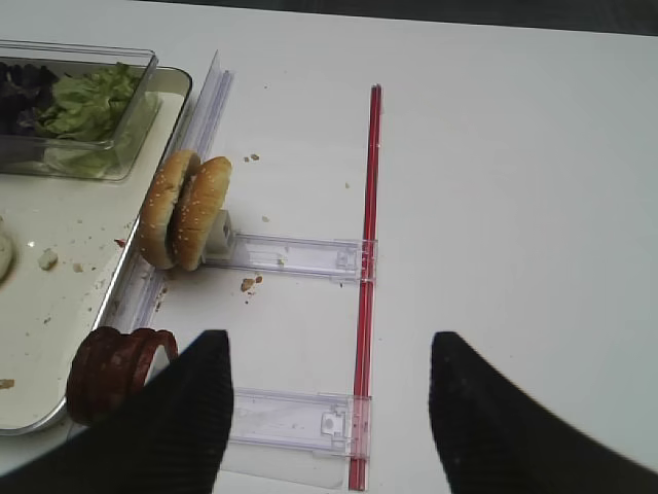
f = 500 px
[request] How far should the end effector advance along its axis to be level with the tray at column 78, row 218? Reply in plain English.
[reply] Estimated 0.297 m.
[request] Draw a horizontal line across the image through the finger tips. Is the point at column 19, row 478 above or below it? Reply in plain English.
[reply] The point at column 19, row 478 appears below the finger tips in the image.
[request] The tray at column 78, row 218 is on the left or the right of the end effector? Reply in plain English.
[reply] Hmm, left.
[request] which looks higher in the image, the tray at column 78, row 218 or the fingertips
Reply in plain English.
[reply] In the image, the tray at column 78, row 218 appears higher than the fingertips.
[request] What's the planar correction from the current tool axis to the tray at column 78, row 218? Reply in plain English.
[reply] Go 0.208 m left and 0.071 m down.
